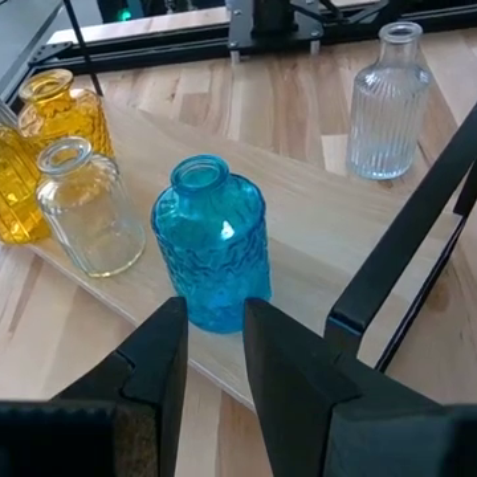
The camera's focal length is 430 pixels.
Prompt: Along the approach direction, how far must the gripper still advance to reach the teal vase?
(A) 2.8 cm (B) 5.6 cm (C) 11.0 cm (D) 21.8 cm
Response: (C) 11.0 cm

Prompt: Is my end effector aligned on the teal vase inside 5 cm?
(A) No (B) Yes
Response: (B) Yes

